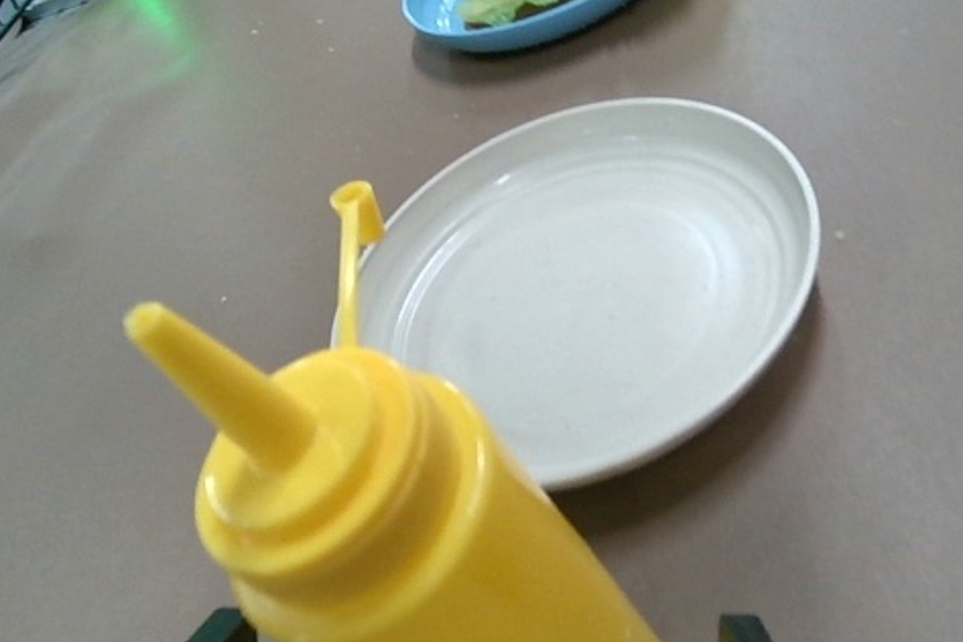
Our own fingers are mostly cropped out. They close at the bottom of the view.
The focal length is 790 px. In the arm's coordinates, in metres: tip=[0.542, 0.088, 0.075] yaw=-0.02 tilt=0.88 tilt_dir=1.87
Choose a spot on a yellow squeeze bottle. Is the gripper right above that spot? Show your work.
Yellow squeeze bottle: pixel (382, 535)
Spot straight below the gripper: (495, 630)
Gap right in the picture ~ 0.013 m, ignoring height (the point only appears left of the landing spot because of the viewpoint)
Gap up in the picture ~ -0.011 m, ignoring height (the point only appears above the landing spot because of the viewpoint)
Picture right, in the arm's axes = (cos(yaw), sin(yaw)) = (cos(-0.02), sin(-0.02)) = (1.000, -0.020)
Picture up, in the arm's axes = (-sin(yaw), cos(yaw)) = (0.020, 1.000)
Move = gap right * picture right + gap up * picture up = 0.013 * (1.000, -0.020) + (-0.011) * (0.020, 1.000) = (0.013, -0.011) m
Target = tip + move = (0.542, 0.088) + (0.013, -0.011) = (0.555, 0.077) m
Distance to move = sqrt(0.013**2 + (-0.011)**2) = 0.017 m
Lined up (within 0.02 m)? 0.017 < 0.02, so yes
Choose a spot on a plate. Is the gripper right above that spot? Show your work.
Plate: pixel (604, 271)
Spot straight below the gripper: (495, 630)
Gap right in the picture ~ 0.011 m
Gap up in the picture ~ 0.174 m
Picture right, in the arm's axes = (cos(yaw), sin(yaw)) = (cos(-0.02), sin(-0.02)) = (1.000, -0.020)
Picture up, in the arm's axes = (-sin(yaw), cos(yaw)) = (0.020, 1.000)
Move = gap right * picture right + gap up * picture up = 0.011 * (1.000, -0.020) + 0.174 * (0.020, 1.000) = (0.014, 0.174) m
Target = tip + move = (0.542, 0.088) + (0.014, 0.174) = (0.556, 0.262) m
Distance to move = sqrt(0.014**2 + 0.174**2) = 0.175 m
Lined up (within 0.02 m)? 0.175 >= 0.02, so no
